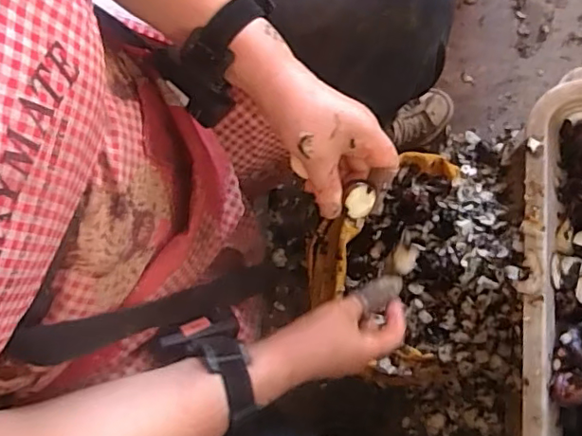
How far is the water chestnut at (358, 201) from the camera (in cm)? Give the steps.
Endpoints: (357, 181), (357, 221)
Actual span ~ 3.2 cm
Apparent span = 221 - 181 = 40 px
Focal length ~ 560 px
Distance = focal length * actual span / apparent span = 560 * 3.2 / 40 = 44.8 cm
